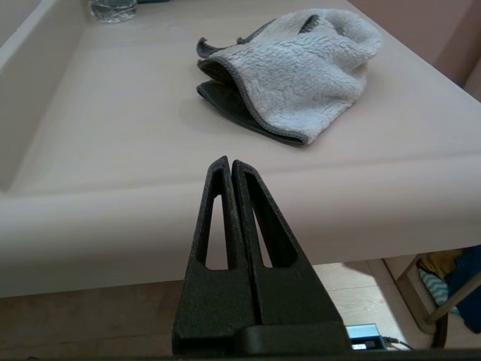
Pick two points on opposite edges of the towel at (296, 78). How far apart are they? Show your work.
Actual size ≈ 13.5 cm
Edges: (210, 103), (372, 57)
Size in the image = √((372 - 210)² + (103 - 57)²) = 168 px
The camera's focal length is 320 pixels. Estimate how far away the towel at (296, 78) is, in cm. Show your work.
Depth = focal length × actual size / size in the image = 320 × 13.5 / 168 = 25.7 cm
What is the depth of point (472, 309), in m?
0.858
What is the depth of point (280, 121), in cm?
24.4
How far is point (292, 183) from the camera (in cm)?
21.0
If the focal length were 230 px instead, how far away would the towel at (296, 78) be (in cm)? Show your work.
Depth = focal length × actual size / size in the image = 230 × 13.5 / 168 = 18.5 cm
